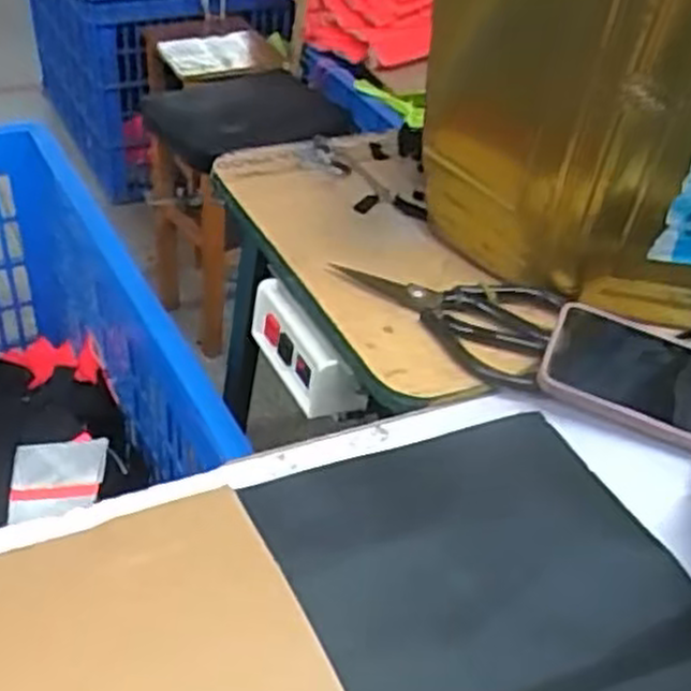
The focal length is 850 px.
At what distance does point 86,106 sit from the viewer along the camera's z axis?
1.98 metres

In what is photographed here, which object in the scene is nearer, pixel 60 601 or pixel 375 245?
pixel 60 601

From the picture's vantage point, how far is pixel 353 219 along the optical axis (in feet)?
2.22

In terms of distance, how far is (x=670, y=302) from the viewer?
585 millimetres

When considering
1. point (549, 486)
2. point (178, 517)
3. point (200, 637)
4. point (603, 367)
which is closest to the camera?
point (200, 637)

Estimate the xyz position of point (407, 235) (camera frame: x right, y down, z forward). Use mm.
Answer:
(45, -82, 664)

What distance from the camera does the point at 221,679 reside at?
34.8 centimetres

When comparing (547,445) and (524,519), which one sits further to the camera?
(547,445)

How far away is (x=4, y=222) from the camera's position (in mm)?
1141

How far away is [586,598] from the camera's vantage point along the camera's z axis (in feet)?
1.36

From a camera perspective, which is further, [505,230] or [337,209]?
[337,209]

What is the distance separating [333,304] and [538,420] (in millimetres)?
157

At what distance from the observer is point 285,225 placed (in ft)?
2.13

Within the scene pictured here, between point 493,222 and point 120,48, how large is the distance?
1.43m

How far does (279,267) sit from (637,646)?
35.3cm

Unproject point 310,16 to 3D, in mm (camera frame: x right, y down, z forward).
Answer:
(-68, -595, 1622)

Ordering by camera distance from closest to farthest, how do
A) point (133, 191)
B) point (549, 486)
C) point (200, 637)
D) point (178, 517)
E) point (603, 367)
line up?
point (200, 637)
point (178, 517)
point (549, 486)
point (603, 367)
point (133, 191)

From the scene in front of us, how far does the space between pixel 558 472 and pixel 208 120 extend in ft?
3.60

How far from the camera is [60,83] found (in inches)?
82.65

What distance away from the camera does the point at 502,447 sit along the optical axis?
495 millimetres

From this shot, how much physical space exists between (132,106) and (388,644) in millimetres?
1656

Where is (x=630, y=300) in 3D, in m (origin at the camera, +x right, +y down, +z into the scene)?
(0.187, -0.028, 0.587)

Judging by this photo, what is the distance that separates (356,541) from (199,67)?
1.38 meters
